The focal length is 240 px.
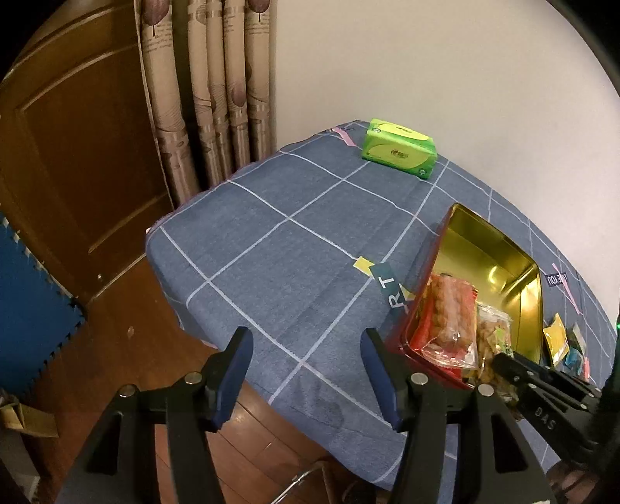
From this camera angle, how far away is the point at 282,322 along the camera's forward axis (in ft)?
0.697

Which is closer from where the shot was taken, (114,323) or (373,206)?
(373,206)

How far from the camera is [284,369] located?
0.187m

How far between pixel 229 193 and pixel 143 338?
0.675m

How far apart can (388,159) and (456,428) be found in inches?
16.24

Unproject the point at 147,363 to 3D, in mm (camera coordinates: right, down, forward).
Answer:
(-525, 319, 616)

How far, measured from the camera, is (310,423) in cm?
16.4

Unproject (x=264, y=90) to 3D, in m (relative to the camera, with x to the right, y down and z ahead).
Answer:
(-0.138, -0.590, 0.622)

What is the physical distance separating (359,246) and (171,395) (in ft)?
0.803

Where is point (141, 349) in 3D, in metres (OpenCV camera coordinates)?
(-0.566, 0.280, 0.640)

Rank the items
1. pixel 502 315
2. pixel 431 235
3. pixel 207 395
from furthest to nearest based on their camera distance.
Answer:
pixel 431 235 > pixel 502 315 > pixel 207 395

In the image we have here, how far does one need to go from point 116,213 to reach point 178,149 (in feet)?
1.181

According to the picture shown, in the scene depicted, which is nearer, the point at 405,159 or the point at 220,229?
the point at 220,229

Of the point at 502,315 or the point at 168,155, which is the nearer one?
the point at 502,315

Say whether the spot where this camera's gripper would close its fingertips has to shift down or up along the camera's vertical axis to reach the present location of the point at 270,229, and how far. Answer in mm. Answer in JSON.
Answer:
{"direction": "up", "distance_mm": 80}

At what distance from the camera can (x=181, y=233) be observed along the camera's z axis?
0.872ft

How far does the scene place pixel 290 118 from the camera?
0.702m

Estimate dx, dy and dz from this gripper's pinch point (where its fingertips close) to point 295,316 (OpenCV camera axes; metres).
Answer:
(-0.010, 0.011, 0.086)

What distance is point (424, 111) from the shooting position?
1.396ft

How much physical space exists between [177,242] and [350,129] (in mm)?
446

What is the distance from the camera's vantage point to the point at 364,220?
0.298 metres

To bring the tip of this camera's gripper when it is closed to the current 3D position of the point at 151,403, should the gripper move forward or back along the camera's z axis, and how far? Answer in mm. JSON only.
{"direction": "back", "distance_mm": 71}

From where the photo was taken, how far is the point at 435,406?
5.6 cm

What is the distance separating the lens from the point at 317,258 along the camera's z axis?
0.257 m

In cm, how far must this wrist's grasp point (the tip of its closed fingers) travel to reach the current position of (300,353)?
7.6

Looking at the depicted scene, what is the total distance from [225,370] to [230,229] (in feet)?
0.733

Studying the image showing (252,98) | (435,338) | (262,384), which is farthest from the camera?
(252,98)
